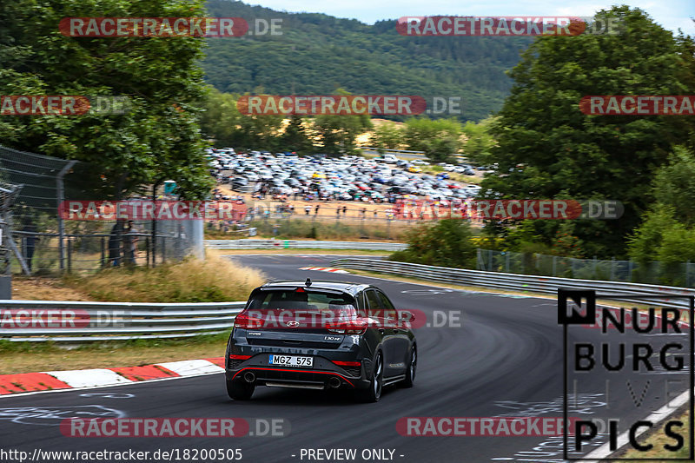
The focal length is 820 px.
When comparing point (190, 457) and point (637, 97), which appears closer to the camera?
point (190, 457)

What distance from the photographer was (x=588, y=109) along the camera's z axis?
127 feet

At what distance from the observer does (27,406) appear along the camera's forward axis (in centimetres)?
909

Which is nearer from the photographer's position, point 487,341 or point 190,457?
point 190,457

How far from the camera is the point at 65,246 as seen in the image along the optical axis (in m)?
17.2

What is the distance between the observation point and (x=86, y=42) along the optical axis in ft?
66.8

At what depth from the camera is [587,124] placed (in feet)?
126

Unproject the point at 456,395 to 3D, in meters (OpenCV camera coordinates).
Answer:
(1.46, 2.20, 10.91)

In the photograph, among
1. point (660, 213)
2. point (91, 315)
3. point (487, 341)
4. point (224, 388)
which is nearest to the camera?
point (224, 388)

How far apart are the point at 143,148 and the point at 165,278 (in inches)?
126

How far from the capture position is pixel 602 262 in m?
31.8

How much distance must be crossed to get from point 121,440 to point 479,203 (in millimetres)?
35607

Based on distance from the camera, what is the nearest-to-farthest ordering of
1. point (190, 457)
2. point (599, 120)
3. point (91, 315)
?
point (190, 457), point (91, 315), point (599, 120)

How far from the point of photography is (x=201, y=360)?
14602 millimetres

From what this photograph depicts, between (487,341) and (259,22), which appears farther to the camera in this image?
(259,22)

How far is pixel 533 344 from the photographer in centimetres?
1742

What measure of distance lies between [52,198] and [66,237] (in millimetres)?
984

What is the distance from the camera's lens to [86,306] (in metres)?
14.7

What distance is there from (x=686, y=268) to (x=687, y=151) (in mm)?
9479

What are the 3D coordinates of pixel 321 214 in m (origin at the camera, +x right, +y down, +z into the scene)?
(-2.38, -1.53, 75.75)

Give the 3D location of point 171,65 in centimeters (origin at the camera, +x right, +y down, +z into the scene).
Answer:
(-450, -424, 2084)

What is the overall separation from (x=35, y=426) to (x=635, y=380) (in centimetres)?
922

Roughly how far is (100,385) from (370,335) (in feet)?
12.8
